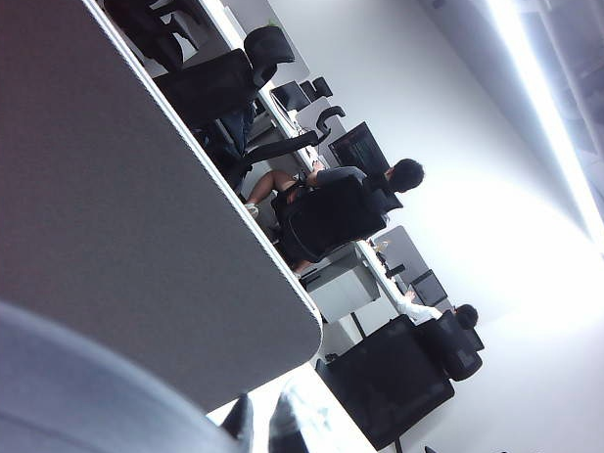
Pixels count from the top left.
I wonder if pixel (326, 241) is further away from the camera than pixel (397, 133). (Y/N)
Answer: N
State how much farther from the camera pixel (589, 201) is than pixel (183, 185). Round it.
Answer: 11 feet
Which object lies further away from the lens, pixel (564, 331) or pixel (31, 158)?
Answer: pixel (564, 331)
